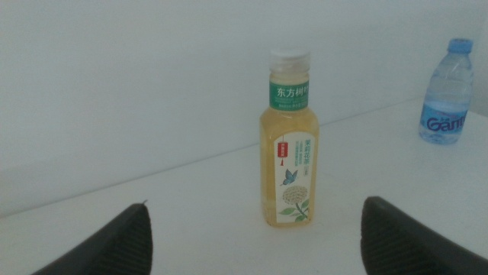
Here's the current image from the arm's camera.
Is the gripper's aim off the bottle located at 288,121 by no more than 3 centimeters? No
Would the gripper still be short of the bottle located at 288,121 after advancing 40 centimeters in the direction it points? No
